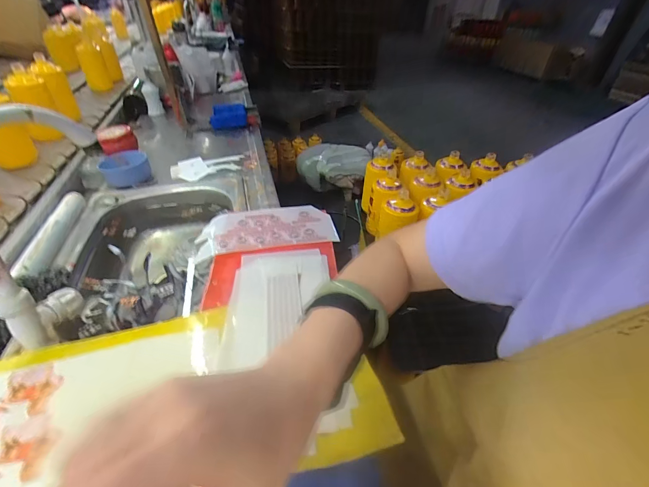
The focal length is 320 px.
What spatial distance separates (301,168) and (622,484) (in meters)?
1.456

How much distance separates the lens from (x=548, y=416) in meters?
0.193

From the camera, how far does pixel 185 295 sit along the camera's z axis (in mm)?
645

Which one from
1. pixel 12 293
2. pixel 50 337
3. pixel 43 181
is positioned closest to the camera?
pixel 12 293

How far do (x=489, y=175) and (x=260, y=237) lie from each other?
726 mm

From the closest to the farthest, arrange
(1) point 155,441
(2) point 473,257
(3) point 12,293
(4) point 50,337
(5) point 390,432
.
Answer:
1. (1) point 155,441
2. (2) point 473,257
3. (5) point 390,432
4. (3) point 12,293
5. (4) point 50,337

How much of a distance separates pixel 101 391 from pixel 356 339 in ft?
1.115

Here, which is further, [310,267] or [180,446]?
[310,267]

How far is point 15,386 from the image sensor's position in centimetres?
38.7

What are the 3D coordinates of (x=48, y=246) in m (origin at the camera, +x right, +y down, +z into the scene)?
(-0.488, 0.005, 0.560)

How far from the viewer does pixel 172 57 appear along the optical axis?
4.525 ft

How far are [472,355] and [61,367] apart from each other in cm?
64.9

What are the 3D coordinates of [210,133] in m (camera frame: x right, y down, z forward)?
(-0.400, -0.386, 1.110)

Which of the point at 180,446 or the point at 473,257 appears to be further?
the point at 473,257

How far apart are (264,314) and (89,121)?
1.037 m

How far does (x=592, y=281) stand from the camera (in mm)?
190

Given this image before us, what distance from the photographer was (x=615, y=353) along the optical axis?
0.171m

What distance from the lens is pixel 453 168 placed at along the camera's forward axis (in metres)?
0.962

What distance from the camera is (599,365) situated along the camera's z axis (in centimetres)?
17.5

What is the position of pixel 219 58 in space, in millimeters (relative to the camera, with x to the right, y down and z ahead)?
(-564, -995, 1701)

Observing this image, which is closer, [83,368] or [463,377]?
[463,377]

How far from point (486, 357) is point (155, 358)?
553mm

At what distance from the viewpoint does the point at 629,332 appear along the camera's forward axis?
0.553 ft
